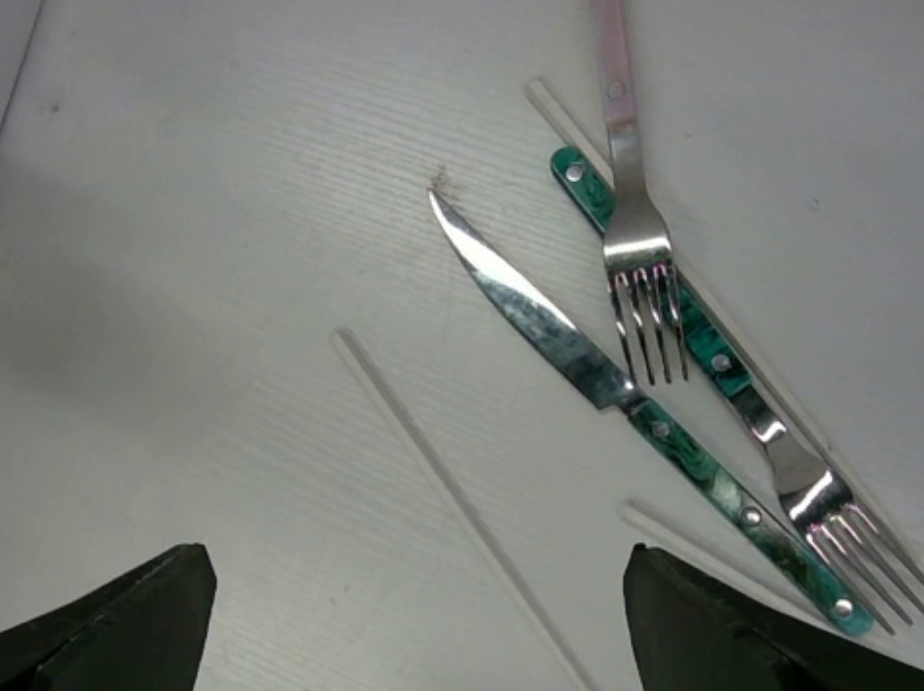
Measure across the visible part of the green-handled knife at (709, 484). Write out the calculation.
Real span ≈ 22.1 cm
Endpoints: (444, 229), (862, 631)
Span in pixels = √((862 - 444)² + (631 - 229)²) = 580 px
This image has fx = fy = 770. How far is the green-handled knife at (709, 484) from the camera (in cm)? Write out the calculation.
Depth = focal length × real span / span in pixels = 770 × 22.1 / 580 = 29.3 cm
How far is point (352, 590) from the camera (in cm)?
32.7
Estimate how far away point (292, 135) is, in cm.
32.9
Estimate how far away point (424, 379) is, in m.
0.32
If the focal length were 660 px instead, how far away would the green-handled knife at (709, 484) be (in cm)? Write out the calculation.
Depth = focal length × real span / span in pixels = 660 × 22.1 / 580 = 25.1 cm
